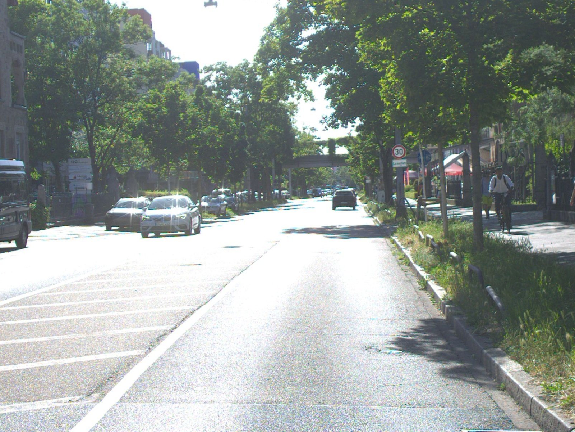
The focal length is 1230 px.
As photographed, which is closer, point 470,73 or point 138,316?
point 138,316

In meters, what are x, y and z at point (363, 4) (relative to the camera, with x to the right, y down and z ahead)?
(1.18, -3.28, 19.26)

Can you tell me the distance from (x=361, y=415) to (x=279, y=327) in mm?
5219

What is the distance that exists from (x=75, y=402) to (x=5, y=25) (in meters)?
57.4

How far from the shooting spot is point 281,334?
521 inches

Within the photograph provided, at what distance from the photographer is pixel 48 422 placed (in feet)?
27.2

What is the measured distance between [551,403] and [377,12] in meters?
11.5

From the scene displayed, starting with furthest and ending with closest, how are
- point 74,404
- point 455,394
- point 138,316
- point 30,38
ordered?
point 30,38 > point 138,316 > point 455,394 > point 74,404

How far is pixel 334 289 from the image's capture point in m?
18.6

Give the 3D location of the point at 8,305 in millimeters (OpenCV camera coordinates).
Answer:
(-3818, 1208, 16859)

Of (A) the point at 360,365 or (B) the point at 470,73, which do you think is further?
(B) the point at 470,73

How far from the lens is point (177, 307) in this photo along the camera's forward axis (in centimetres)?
1589

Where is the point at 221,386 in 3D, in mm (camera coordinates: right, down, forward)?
(-522, 1345, 9834)

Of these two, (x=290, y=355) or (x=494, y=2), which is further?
(x=494, y=2)

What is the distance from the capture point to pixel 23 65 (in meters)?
67.9

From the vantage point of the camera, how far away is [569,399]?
27.5ft

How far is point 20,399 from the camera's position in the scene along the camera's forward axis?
9205 mm

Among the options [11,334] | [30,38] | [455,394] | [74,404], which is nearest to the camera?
[74,404]

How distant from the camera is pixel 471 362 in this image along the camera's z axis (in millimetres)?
11378

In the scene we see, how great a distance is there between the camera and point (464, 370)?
35.5ft

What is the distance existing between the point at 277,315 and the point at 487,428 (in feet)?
22.6

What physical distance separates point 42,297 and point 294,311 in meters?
4.35

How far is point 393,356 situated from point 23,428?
4556 mm
